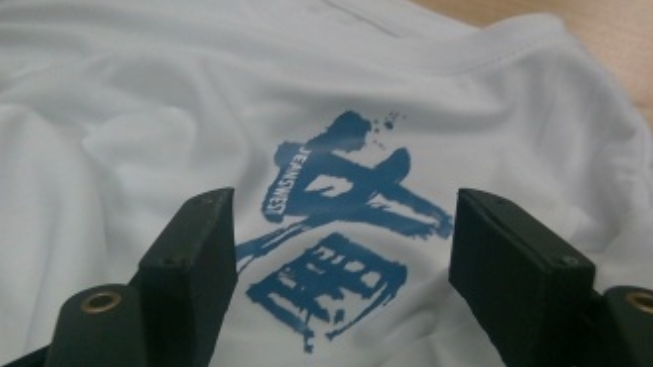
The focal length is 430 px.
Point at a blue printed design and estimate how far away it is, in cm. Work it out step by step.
Pixel: (340, 280)
Endpoints: (280, 320), (379, 256)
Apparent span = sqrt((379 - 280)**2 + (320 - 256)**2) = 118 px
Physical span ~ 2.8 cm
Depth = focal length * physical span / apparent span = 430 * 2.8 / 118 = 10.2 cm
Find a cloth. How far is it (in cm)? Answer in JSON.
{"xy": [316, 76], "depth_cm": 16.4}
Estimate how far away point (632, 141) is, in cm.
13.3
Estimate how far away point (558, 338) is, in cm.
7.1
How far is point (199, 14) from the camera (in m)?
0.190
